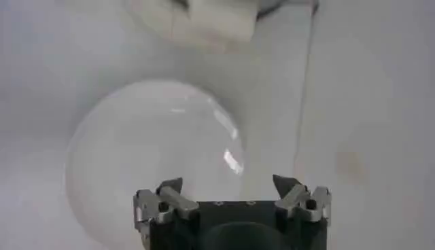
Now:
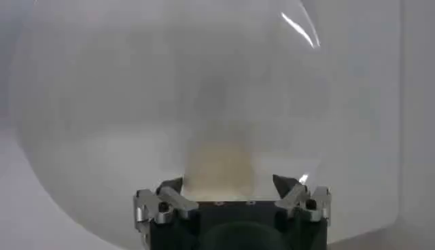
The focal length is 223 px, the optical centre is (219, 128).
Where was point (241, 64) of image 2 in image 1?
[194, 150]
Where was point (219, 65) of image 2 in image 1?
[181, 149]
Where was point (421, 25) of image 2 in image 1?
[307, 142]
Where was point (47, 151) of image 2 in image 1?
[72, 183]
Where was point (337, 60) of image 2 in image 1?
[252, 155]
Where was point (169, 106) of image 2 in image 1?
[147, 168]
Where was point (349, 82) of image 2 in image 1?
[258, 169]
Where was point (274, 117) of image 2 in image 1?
[207, 184]
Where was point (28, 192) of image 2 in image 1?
[51, 204]
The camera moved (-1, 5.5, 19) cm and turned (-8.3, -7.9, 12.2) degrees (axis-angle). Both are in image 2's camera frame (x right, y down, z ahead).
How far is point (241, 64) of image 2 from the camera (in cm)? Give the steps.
Match in image 1: (194, 150)
Lens distortion: small
With the camera's turn undone = (194, 150) rotated by (8.3, 7.9, -12.2) degrees = (226, 119)
Shift in y = 119 - 64 = 55 px
Pixels from centre = 119 - 128 = -9 px
Depth = (focal length * move down - pixels from centre * move ahead) / shift = (223 * 5.5 - (-9) * 19) / 55 = (1226.5 - (-171)) / 55 = 1397.5 / 55 = 25.4 cm
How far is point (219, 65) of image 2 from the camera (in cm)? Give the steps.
Match in image 1: (181, 149)
Lens distortion: small
With the camera's turn undone = (181, 149) rotated by (8.3, 7.9, -12.2) degrees = (214, 121)
Shift in y = 121 - 65 = 56 px
Pixels from centre = 121 - 128 = -7 px
Depth = (focal length * move down - pixels from centre * move ahead) / shift = (223 * 5.5 - (-7) * 19) / 56 = (1226.5 - (-133)) / 56 = 1359.5 / 56 = 24.3 cm
